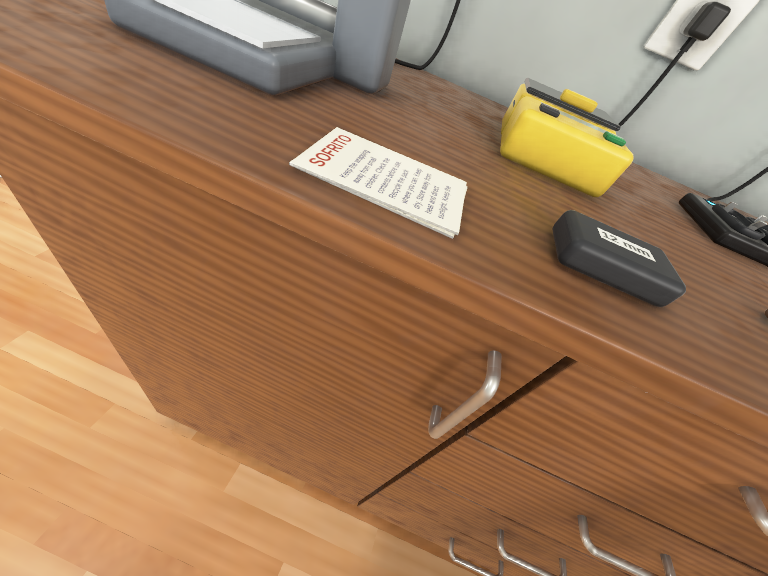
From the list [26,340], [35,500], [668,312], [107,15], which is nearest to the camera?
[668,312]

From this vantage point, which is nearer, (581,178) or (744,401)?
(744,401)

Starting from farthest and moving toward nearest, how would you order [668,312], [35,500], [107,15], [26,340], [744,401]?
[26,340], [35,500], [107,15], [668,312], [744,401]

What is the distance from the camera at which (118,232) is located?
0.287 m

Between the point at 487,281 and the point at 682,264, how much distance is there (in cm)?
23.6

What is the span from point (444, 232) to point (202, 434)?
2.867ft

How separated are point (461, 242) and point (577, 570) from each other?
2.156ft

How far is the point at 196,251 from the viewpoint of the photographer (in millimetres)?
269

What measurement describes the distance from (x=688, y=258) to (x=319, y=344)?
1.203 feet

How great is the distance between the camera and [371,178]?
205mm

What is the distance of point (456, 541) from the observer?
631 millimetres

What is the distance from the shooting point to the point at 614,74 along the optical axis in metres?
0.460

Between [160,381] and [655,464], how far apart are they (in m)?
0.705

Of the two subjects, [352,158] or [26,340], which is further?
[26,340]

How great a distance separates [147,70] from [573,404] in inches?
16.40

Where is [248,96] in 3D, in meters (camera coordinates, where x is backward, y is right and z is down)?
(-0.245, -0.110, -0.155)

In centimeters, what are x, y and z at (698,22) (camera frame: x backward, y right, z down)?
(-38.2, 39.7, -33.5)

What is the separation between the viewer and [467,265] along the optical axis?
17.7cm

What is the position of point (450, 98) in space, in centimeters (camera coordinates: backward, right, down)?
(-44.3, 9.7, -27.8)

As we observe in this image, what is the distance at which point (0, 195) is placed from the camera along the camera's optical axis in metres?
1.069

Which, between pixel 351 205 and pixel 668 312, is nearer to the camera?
pixel 351 205

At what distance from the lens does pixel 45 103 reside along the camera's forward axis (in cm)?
18.4

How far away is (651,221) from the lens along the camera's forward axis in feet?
1.089
